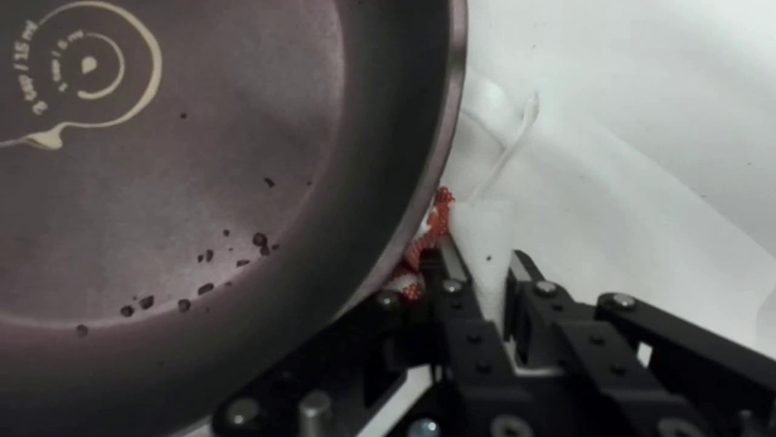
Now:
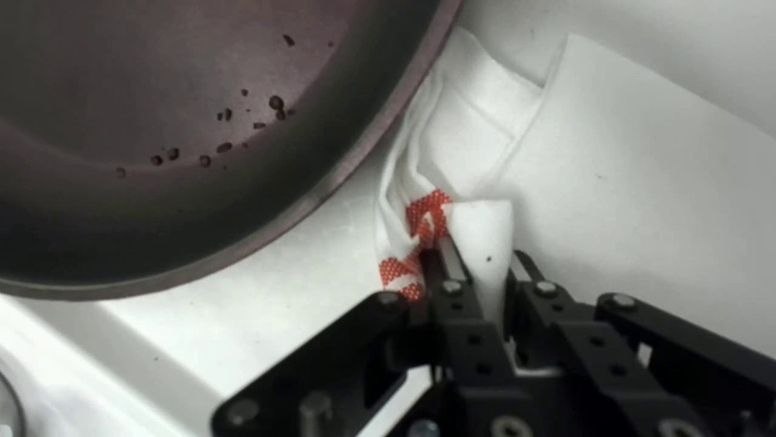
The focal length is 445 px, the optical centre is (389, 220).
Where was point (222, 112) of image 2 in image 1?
[203, 254]
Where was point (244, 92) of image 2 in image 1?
[225, 232]
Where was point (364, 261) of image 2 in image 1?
hidden
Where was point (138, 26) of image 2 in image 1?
[108, 180]
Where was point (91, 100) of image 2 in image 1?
[46, 259]
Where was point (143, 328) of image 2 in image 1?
out of view
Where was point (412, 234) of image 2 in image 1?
hidden
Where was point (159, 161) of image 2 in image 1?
[130, 312]
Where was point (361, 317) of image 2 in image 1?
on the gripper
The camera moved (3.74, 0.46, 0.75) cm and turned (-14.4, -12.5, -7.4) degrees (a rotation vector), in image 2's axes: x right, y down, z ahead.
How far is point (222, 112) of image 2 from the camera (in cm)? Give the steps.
Same point in image 1: (203, 254)
Lens distortion: small
With the camera's turn undone = (203, 254) rotated by (14.4, 12.5, 7.4) degrees = (311, 125)
Disparity in x = 311 − 222 = 89 px
Pixels from centre = 311 − 389 = -78 px
Depth = (focal length × move right − pixels from centre × move ahead) / disparity = (445 × 3.74 − (-78) × 0.75) / 89 = (1664.3 − (-58.5)) / 89 = 1722.8 / 89 = 19.4 cm
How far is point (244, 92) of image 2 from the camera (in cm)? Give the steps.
Same point in image 1: (225, 232)
Lens distortion: small
With the camera's turn undone = (225, 232) rotated by (14.4, 12.5, 7.4) degrees = (333, 106)
Disparity in x = 333 − 244 = 89 px
Pixels from centre = 333 − 389 = -56 px
Depth = (focal length × move right − pixels from centre × move ahead) / disparity = (445 × 3.74 − (-56) × 0.75) / 89 = (1664.3 − (-42)) / 89 = 1706.3 / 89 = 19.2 cm
